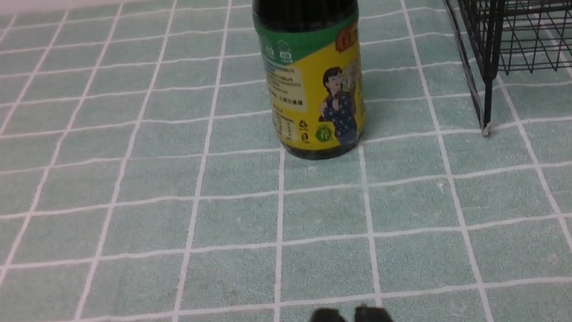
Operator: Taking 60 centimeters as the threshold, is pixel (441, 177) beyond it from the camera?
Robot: nope
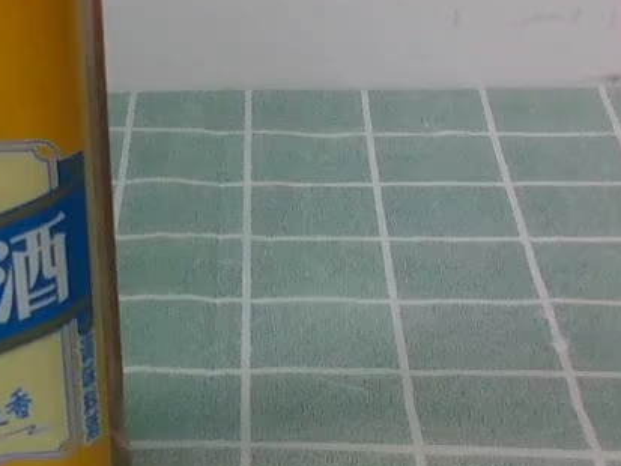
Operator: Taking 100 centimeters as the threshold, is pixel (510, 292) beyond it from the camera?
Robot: nope
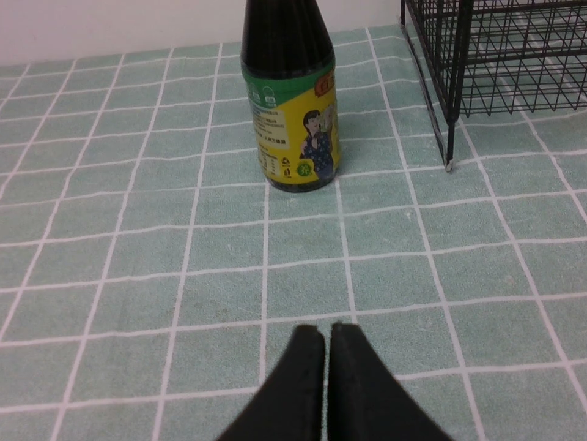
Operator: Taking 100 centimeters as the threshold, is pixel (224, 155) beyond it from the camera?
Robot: nope
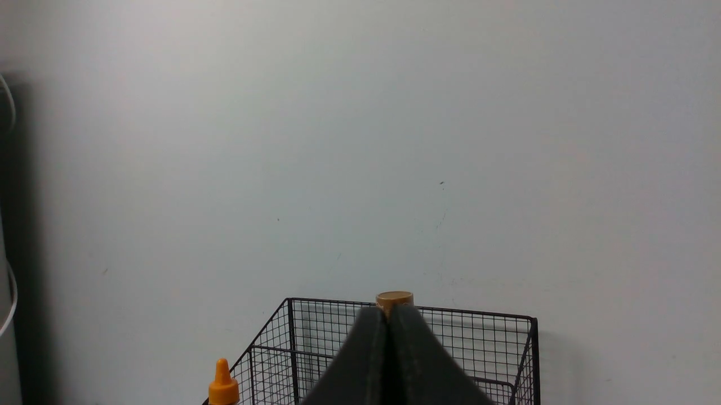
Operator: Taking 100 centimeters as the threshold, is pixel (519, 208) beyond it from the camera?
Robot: nope
